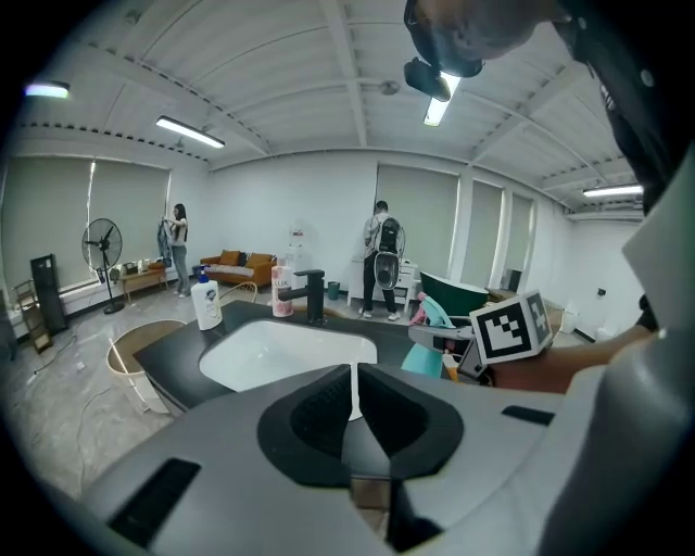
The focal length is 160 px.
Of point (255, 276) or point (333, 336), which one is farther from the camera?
point (255, 276)

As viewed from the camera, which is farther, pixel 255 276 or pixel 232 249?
pixel 232 249

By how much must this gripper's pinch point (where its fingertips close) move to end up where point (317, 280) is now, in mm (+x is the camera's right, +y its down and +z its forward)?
(-114, -49, 428)

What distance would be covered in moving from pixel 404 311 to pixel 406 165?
254.7 centimetres

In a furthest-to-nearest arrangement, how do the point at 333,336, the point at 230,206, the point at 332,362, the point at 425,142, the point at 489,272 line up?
the point at 230,206 → the point at 489,272 → the point at 425,142 → the point at 333,336 → the point at 332,362

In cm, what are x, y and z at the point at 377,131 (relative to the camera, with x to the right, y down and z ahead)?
(44.4, -237.0, 208.7)

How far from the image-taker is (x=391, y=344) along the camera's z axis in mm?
478

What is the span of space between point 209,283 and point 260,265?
2.655m

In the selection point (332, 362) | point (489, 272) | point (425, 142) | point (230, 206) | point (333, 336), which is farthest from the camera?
point (230, 206)

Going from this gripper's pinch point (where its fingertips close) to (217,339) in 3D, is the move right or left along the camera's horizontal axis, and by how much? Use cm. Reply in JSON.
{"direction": "left", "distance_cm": 39.1}

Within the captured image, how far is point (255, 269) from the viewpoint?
266.7 cm

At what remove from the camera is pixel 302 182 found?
9.152 ft

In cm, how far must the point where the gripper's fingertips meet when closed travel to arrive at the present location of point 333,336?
41.3

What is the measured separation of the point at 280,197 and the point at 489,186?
4075 millimetres

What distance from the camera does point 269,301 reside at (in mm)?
2501

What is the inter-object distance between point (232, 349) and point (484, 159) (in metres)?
3.869

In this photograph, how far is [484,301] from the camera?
7.475 ft

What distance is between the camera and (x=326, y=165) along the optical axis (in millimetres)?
2663

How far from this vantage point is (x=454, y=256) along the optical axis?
271.8 centimetres

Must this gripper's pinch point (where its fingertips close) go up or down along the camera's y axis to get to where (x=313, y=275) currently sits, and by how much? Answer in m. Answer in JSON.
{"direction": "up", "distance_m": 0.067}

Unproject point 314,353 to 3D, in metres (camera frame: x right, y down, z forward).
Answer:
(-0.101, 0.212, 0.440)

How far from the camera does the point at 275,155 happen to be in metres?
2.637

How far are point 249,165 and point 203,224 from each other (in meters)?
1.947

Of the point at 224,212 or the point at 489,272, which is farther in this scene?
the point at 224,212

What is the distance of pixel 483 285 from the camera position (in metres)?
2.802

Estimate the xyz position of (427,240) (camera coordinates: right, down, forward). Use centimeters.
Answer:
(143.1, -71.9, 281.8)

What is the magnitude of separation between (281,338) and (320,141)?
10.663 feet
